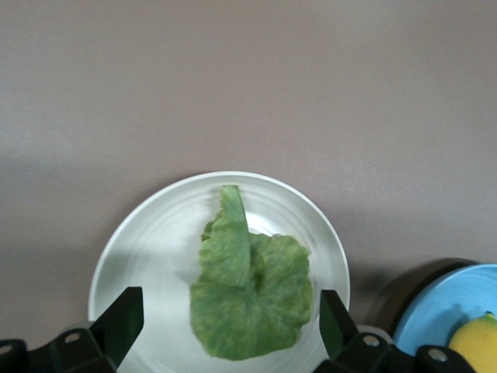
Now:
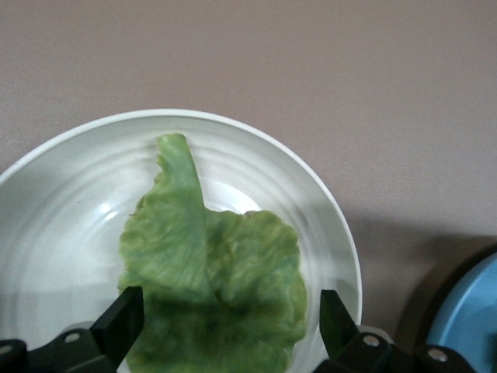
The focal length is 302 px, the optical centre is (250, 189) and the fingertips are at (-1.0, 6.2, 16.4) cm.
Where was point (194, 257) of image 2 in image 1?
[242, 266]
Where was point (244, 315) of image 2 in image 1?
[270, 304]
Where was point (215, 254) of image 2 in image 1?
[253, 262]
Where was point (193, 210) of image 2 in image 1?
[242, 236]
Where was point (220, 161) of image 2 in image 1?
[259, 200]
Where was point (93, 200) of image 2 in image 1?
[176, 224]
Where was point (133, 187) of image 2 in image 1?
[202, 216]
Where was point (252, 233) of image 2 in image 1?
[278, 250]
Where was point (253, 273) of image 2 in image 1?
[277, 277]
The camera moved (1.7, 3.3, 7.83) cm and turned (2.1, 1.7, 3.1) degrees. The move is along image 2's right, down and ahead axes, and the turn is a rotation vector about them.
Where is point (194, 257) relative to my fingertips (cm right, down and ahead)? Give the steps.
Match in image 1: (242, 266)
Lens distortion: small
With the camera's turn undone = (242, 266) rotated by (-2.1, -1.7, -3.1) degrees = (237, 279)
Disparity in x = 237 - 194 = 43 px
Pixels from centre = 237 - 250 = -13 px
Depth = (focal length * move right - pixels from centre * move ahead) / disparity = (302 * 1.7 - (-13) * 7.83) / 43 = (513.4 - (-101.79)) / 43 = 615.19 / 43 = 14.3 cm
Right of the camera = (x - centre x) * depth / focal length = (194 - 250) * 14.3 / 302 = -2.7 cm
Down from the camera = (y - centre y) * depth / focal length = (257 - 189) * 14.3 / 302 = 3.2 cm
From the fingertips = (right, down, depth) - fingertips = (-2.7, 3.2, 14.3) - (-1.0, 6.2, 16.4) = (-1.7, -3.0, -2.1) cm
Between the fingers? no
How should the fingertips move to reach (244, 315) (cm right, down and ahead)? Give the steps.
Match in image 1: (270, 304)
Lens distortion: small
With the camera's turn undone = (270, 304) rotated by (-2.1, -1.7, -3.1) degrees = (268, 316)
Disparity in x = 268 - 244 = 24 px
Pixels from centre = 268 - 250 = 18 px
Depth = (focal length * move right - pixels from centre * move ahead) / disparity = (302 * 1.7 - 18 * 7.83) / 24 = (513.4 - 140.94) / 24 = 372.46 / 24 = 15.5 cm
Right of the camera = (x - centre x) * depth / focal length = (244 - 250) * 15.5 / 302 = -0.3 cm
Down from the camera = (y - centre y) * depth / focal length = (315 - 189) * 15.5 / 302 = 6.5 cm
From the fingertips = (right, down, depth) - fingertips = (-0.3, 6.5, 15.5) - (-1.0, 6.2, 16.4) = (0.7, 0.3, -0.9) cm
Between the fingers? yes
